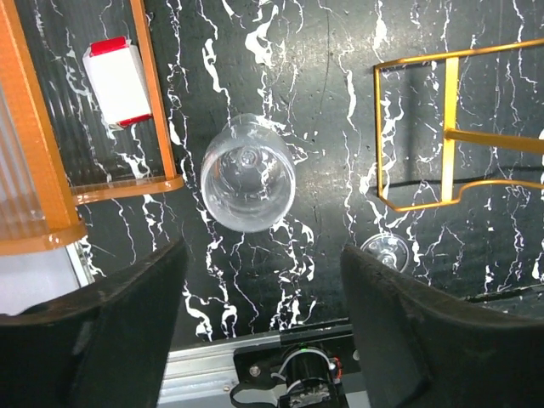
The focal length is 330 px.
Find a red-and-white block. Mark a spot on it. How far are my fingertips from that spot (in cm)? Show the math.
Where the fingertips would meet: pixel (261, 248), depth ~ 14.9 cm
Red-and-white block: pixel (112, 61), depth ~ 32.1 cm
Ahead = object depth - fingertip depth = 32.1 - 14.9 = 17.2 cm
Right of the fingertips ~ -14.7 cm
Down from the fingertips ~ -16.0 cm
Total distance = sqrt(ahead**2 + right**2 + down**2) = sqrt(17.2**2 + (-14.7)**2 + (-16.0)**2) = 27.7 cm
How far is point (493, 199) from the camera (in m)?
0.404
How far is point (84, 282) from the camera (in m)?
0.426
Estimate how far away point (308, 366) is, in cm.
41.8
